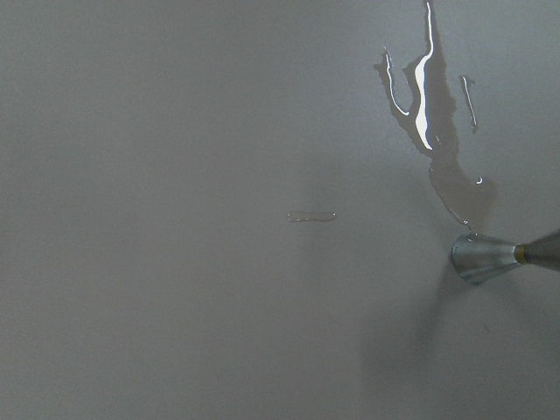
> Please tell me the depth of the surface at (288,388) as seen from the camera.
Options: 27.6 centimetres | 45.9 centimetres
27.6 centimetres
> what depth is the surface at (319,237) at
Options: 15.6 centimetres | 29.9 centimetres
29.9 centimetres
> the surface at (542,64) vs the surface at (96,136), which is further away
Options: the surface at (542,64) | the surface at (96,136)
the surface at (542,64)
